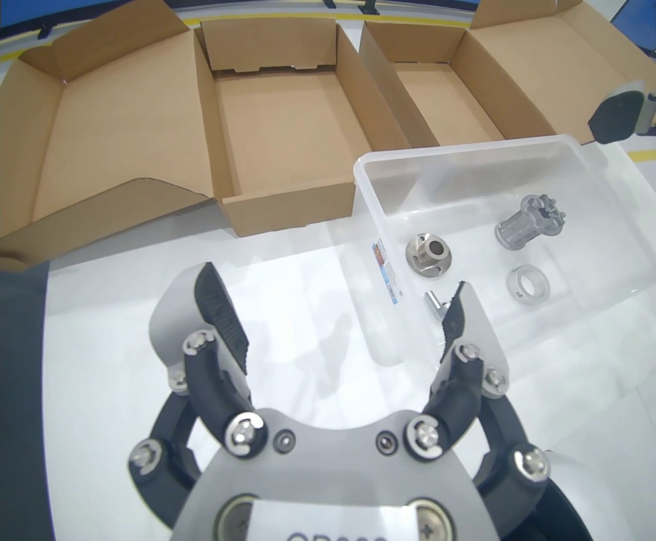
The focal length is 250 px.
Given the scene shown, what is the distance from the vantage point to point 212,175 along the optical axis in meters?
0.234

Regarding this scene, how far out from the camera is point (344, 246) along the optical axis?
0.292 meters

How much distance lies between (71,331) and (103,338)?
36mm

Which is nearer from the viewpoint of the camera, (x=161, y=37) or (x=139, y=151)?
(x=139, y=151)

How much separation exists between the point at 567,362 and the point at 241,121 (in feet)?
1.714

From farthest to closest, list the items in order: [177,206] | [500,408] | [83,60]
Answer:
[83,60], [177,206], [500,408]

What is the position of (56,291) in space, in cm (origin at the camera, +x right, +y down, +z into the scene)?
(-28.4, 1.9, 24.4)

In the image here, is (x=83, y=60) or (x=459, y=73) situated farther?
(x=459, y=73)

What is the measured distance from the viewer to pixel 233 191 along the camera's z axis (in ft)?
0.973

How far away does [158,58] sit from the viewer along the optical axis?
0.295 m

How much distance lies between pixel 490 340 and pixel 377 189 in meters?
0.213

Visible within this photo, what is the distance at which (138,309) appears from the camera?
24.5 cm

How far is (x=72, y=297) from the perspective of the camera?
0.244 meters

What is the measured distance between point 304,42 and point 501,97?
33.6 centimetres

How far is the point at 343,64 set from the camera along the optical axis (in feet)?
1.222

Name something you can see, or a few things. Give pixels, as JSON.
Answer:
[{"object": "clear bin", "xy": [461, 149]}]

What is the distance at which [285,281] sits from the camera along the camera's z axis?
270mm

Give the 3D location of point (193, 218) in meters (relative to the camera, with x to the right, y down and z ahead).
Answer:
(-0.152, -0.065, 0.286)
